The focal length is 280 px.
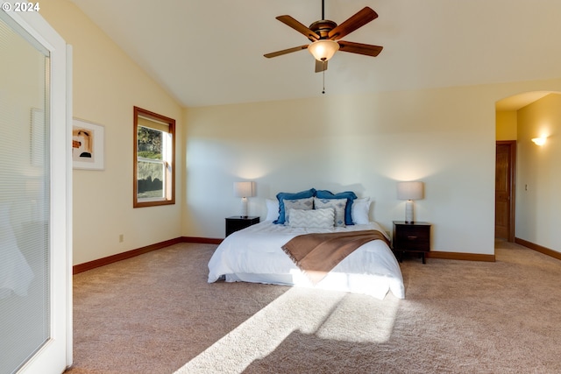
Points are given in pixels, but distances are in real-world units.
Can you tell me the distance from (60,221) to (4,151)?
1.65ft

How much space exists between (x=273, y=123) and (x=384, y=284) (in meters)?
3.35

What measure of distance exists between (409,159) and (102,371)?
448 centimetres

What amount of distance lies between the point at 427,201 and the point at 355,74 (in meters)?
2.26

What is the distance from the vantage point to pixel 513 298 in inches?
110

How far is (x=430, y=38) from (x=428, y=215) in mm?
2519

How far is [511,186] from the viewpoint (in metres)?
5.62

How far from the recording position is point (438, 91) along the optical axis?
4.39 m

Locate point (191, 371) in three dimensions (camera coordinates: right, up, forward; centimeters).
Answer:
(-54, -111, 170)

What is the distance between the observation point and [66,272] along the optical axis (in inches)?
67.1

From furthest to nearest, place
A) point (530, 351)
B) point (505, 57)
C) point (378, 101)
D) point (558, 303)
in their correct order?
point (378, 101), point (505, 57), point (558, 303), point (530, 351)

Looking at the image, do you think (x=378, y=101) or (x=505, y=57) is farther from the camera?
(x=378, y=101)

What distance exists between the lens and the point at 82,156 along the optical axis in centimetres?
366

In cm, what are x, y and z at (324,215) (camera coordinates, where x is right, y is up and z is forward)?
(61, -40, 388)

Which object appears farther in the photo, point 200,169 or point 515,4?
point 200,169

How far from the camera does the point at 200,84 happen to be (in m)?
4.85

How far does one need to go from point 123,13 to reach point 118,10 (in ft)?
0.18

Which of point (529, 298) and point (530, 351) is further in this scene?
point (529, 298)

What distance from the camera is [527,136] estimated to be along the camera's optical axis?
517 centimetres

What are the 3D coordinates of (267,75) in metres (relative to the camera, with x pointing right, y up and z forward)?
(-0.20, 1.76, 4.47)

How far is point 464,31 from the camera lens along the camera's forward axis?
3354 millimetres

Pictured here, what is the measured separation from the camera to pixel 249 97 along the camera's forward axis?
5098 millimetres

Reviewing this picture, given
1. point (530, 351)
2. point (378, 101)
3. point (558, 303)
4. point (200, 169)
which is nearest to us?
point (530, 351)
